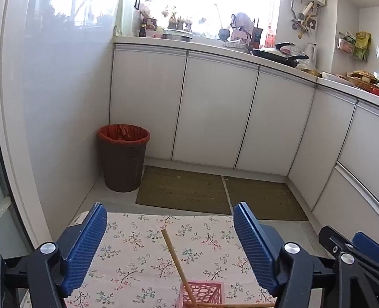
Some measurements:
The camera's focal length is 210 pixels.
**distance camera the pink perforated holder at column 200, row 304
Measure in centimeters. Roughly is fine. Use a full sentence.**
The pink perforated holder at column 200, row 304 is at a depth of 30 centimeters.

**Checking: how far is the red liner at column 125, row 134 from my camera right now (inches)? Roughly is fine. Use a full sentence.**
Relative to the camera, the red liner at column 125, row 134 sits at a depth of 44 inches.

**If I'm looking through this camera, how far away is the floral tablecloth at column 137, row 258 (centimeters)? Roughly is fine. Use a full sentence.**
In this image, the depth of the floral tablecloth at column 137, row 258 is roughly 44 centimeters.

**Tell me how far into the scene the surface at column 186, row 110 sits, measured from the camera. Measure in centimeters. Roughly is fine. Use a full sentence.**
In camera coordinates, the surface at column 186, row 110 has a depth of 115 centimeters.

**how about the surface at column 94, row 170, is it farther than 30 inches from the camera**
yes

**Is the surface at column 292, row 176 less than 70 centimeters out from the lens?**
no

